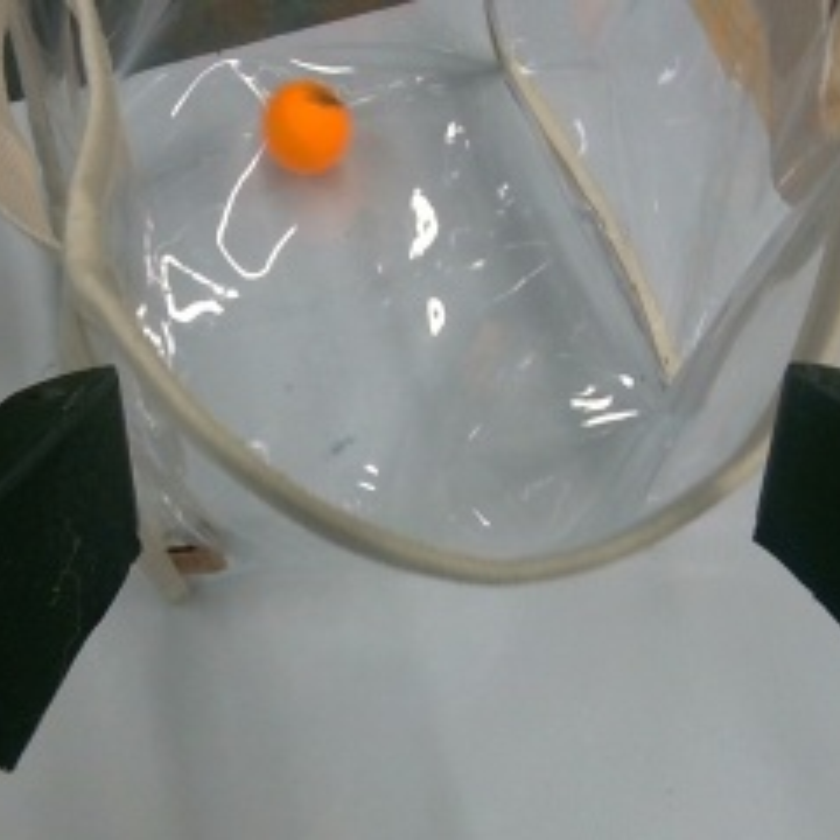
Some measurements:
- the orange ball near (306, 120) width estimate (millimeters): 42
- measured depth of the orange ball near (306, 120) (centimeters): 36
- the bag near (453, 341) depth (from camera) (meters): 0.35
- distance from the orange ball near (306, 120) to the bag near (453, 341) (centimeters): 13
